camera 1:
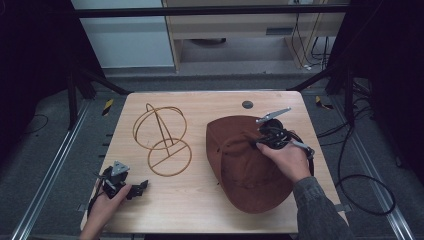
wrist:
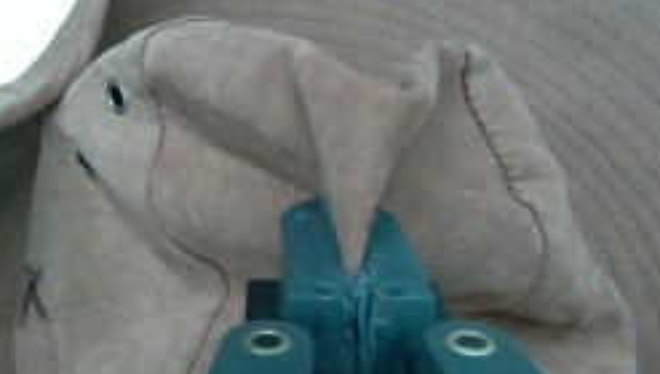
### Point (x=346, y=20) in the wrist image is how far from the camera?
9.9 in.

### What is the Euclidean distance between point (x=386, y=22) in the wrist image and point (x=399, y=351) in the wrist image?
7.6 in.

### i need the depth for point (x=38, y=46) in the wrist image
12.2 in.

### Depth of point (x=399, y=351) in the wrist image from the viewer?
3.2 in.

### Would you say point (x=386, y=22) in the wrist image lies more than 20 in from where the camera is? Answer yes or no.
No.

